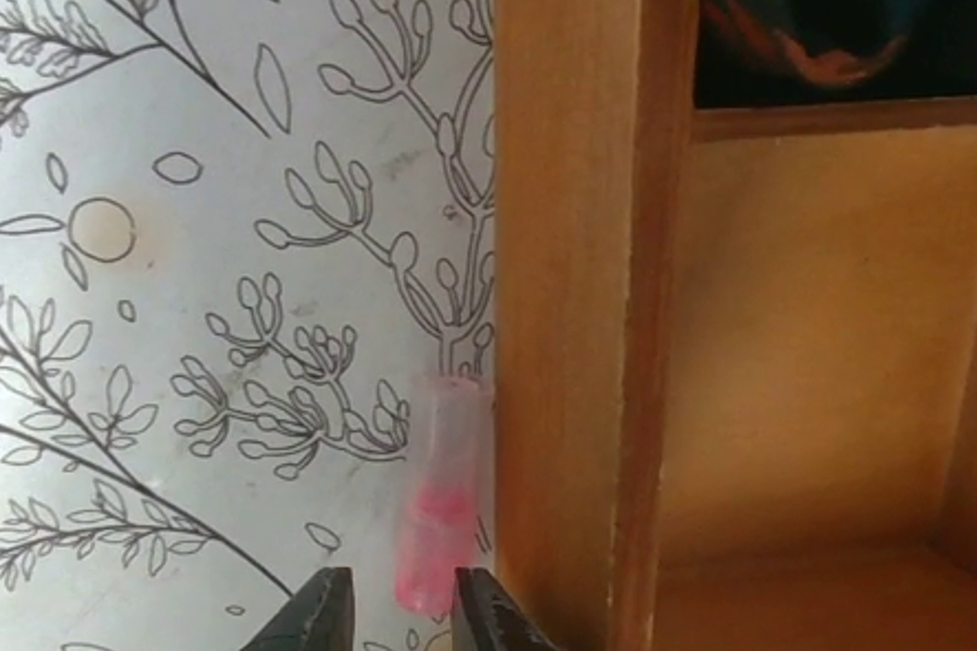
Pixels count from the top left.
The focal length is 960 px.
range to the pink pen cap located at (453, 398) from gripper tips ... 0.03 m.
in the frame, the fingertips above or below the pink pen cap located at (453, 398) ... Below.
